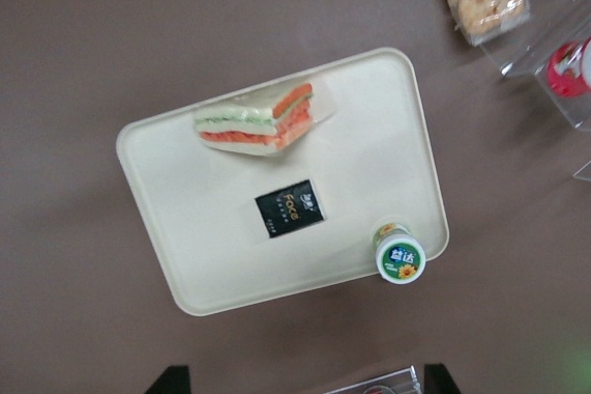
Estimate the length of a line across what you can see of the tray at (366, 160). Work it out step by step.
True size ≈ 38.4 cm
Opposite edges: (144, 222), (429, 147)
Size in the image = √((429 − 144)² + (222 − 147)²) = 295 px
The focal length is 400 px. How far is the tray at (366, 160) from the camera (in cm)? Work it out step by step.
Distance = focal length × true size / size in the image = 400 × 38.4 / 295 = 52.1 cm
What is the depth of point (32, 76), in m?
0.49
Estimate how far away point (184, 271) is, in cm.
54.4
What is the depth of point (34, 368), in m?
0.59
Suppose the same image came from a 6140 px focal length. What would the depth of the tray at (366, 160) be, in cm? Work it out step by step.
Distance = focal length × true size / size in the image = 6140 × 38.4 / 295 = 799.2 cm
